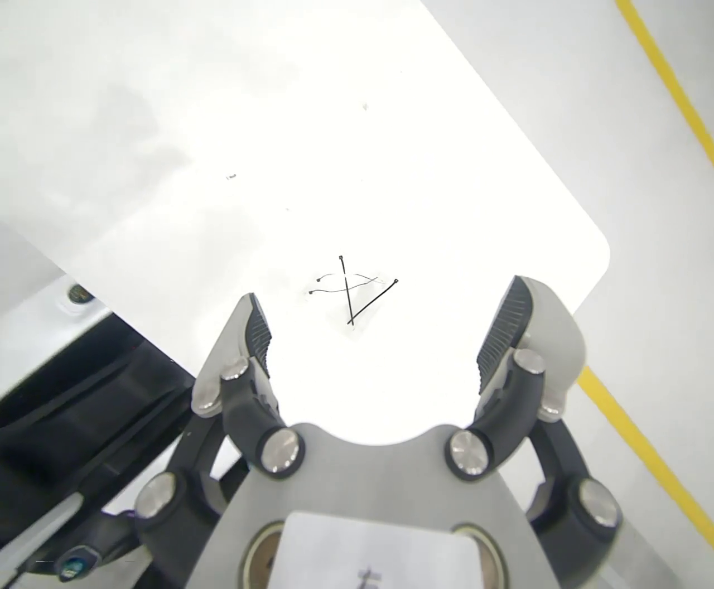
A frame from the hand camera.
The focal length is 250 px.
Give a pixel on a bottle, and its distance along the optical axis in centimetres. I'd need a view that shows the bottle, and this one doesn't.
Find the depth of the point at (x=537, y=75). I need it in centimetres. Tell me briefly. Looking through the camera, the point at (x=537, y=75) is about 82.2 cm away.
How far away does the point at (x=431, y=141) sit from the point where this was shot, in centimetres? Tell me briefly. The point at (x=431, y=141) is at a depth of 38.1 cm.
